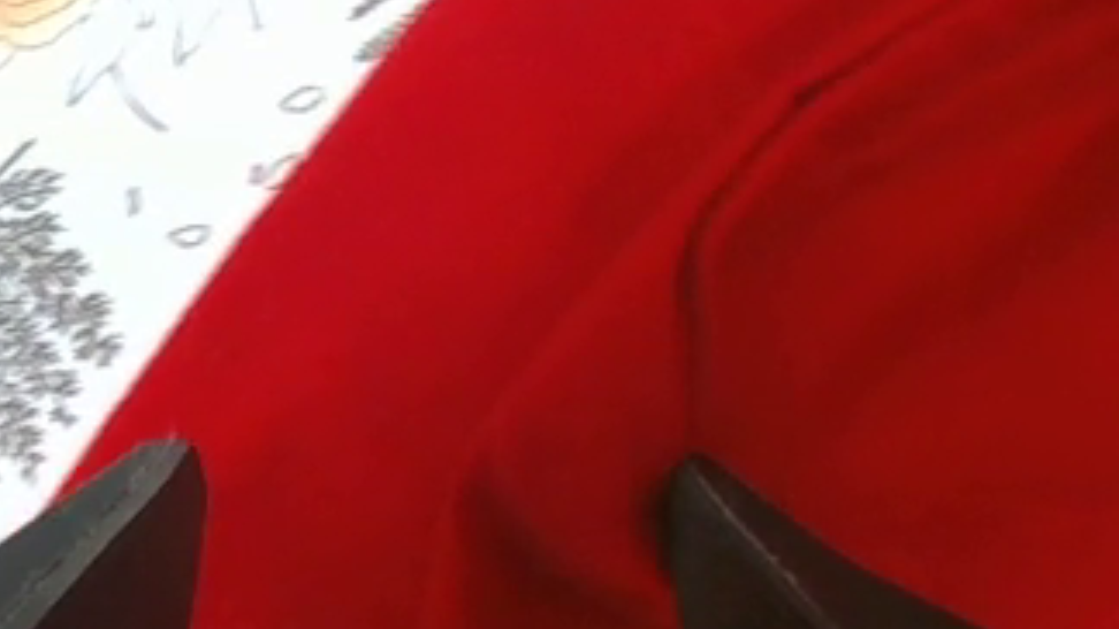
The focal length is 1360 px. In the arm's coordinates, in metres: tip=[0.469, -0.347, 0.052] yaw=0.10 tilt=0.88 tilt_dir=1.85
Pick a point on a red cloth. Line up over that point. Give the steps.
Red cloth: pixel (913, 129)
Going straight down, the gripper lands at: (448, 462)
Error right in the picture ≈ 0.053 m
Error up in the picture ≈ 0.039 m
Picture right, in the arm's axes = (cos(yaw), sin(yaw)) = (cos(0.10), sin(0.10)) = (0.995, 0.100)
Picture up, in the arm's axes = (-sin(yaw), cos(yaw)) = (-0.100, 0.995)
Move = error right × picture right + error up × picture up = 0.053 × (0.995, 0.100) + 0.039 × (-0.100, 0.995) = (0.049, 0.044) m
Target = tip + move = (0.469, -0.347) + (0.049, 0.044) = (0.518, -0.303) m
Length of the move = √(0.049² + 0.044²) = 0.066 m
Lined up before moving (within 0.02 m)? 0.066 ≥ 0.02, so no
